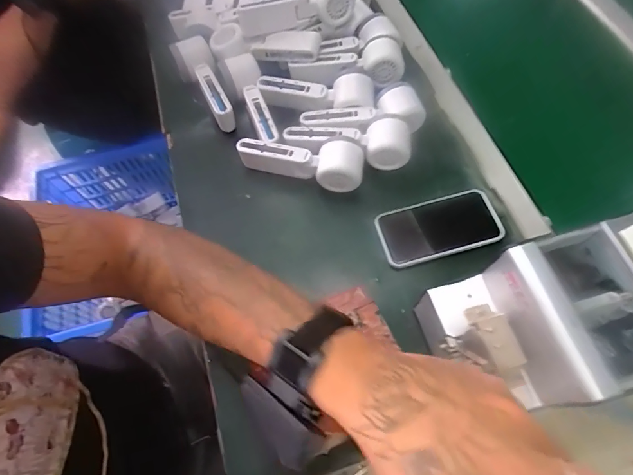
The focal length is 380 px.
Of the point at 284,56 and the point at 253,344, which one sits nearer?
the point at 253,344

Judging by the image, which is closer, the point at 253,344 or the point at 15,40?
the point at 253,344

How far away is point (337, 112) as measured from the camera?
0.504 m

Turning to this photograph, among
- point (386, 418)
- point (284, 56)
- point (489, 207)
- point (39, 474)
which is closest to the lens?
point (386, 418)

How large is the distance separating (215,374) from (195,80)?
0.415 meters

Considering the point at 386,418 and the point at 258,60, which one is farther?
the point at 258,60

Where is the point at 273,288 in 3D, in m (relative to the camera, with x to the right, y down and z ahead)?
(-0.032, 0.038, 0.285)

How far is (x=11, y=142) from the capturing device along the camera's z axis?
4.153 ft

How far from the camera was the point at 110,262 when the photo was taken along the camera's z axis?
0.992 feet

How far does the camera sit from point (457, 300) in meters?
0.360

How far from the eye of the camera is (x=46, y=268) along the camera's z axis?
0.865 feet

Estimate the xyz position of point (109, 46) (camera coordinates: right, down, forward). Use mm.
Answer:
(-352, -324, 639)

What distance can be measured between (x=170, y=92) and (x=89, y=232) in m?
0.337

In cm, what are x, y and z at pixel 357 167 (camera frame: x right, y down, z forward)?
(5.3, -8.9, 48.2)

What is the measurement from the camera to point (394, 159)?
0.490 meters

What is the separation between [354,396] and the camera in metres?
0.228

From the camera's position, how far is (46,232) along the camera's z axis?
0.269 meters

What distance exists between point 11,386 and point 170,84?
1.463 feet

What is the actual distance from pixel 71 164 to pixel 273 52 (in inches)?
25.27

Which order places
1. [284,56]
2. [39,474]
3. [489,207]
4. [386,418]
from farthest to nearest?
[284,56]
[489,207]
[39,474]
[386,418]

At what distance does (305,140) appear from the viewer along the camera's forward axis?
19.28 inches

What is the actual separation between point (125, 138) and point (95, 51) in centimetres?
25.5

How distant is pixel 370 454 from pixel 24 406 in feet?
0.747
